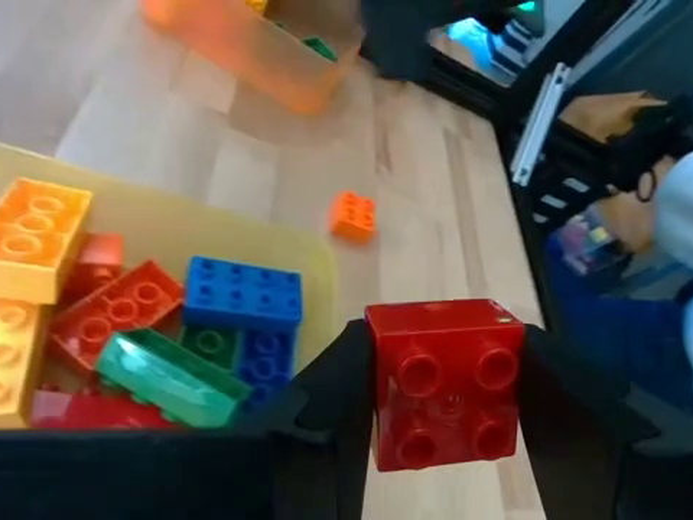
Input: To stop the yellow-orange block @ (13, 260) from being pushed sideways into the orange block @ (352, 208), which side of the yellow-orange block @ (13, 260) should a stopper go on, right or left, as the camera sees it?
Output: right
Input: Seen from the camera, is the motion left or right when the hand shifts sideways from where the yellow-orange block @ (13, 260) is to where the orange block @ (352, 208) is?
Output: right
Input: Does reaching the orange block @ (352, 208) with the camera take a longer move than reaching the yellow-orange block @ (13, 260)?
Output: yes
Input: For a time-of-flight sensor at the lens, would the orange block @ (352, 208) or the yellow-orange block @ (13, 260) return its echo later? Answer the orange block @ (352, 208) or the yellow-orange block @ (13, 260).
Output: the orange block
